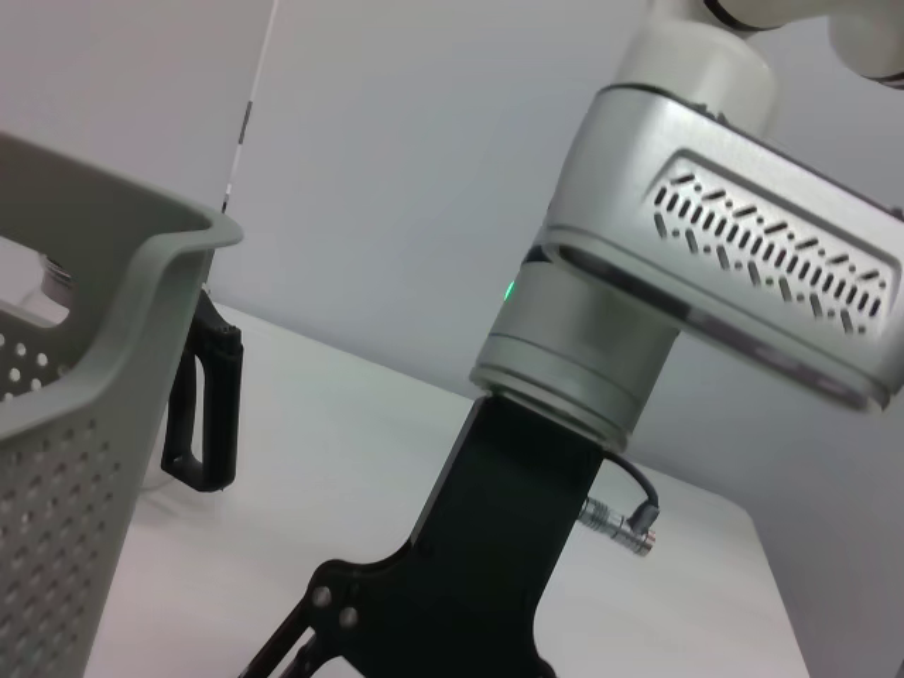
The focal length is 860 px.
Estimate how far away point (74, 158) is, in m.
0.30
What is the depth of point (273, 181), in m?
0.85
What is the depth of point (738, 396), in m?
0.83
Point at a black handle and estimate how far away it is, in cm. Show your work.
Position in the image: (215, 342)
Edges: (195, 489), (218, 314)
Size in pixels = √((218 − 195)² + (489 − 314)²) = 177 px
Physical size ≈ 9.6 cm
Distance = focal length × physical size / size in pixels = 860 × 9.6 / 177 = 46.6 cm
